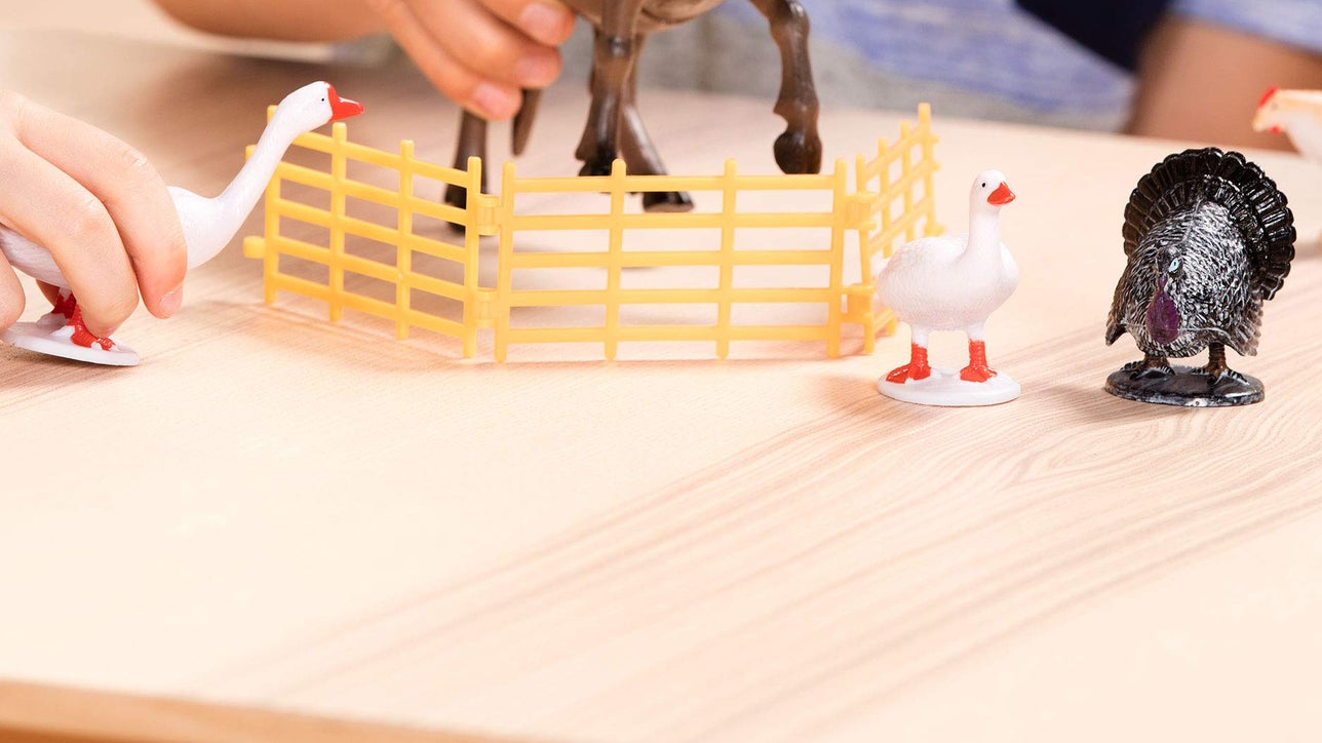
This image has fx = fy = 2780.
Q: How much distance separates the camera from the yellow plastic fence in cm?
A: 52.4
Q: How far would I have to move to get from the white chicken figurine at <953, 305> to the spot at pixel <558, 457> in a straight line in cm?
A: 7.4
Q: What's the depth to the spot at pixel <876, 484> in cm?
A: 43.8
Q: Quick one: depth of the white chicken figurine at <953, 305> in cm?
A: 47.2
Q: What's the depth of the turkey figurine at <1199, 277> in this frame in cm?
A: 47.0
